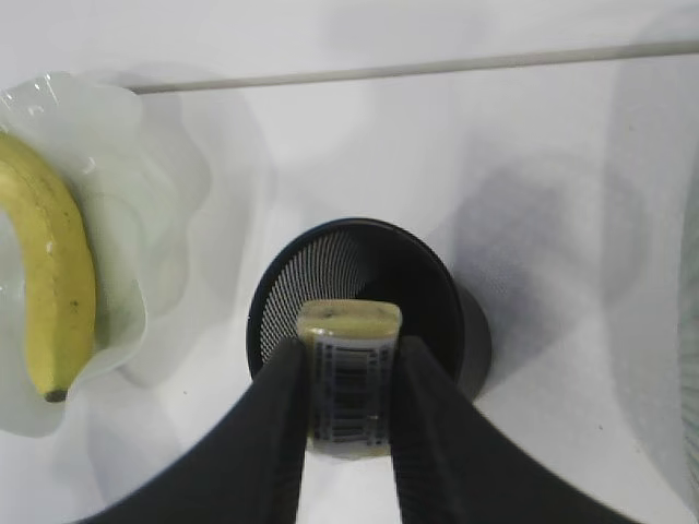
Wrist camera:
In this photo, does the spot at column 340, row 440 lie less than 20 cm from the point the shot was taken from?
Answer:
Yep
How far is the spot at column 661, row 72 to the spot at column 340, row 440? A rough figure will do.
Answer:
Estimated: 25 cm.
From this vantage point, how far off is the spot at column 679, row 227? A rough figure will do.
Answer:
Roughly 25 cm.
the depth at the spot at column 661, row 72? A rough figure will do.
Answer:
Maybe 26 cm.
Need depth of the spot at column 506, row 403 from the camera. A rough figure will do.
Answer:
26 cm.
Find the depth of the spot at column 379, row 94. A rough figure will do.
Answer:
It's roughly 32 cm from the lens.
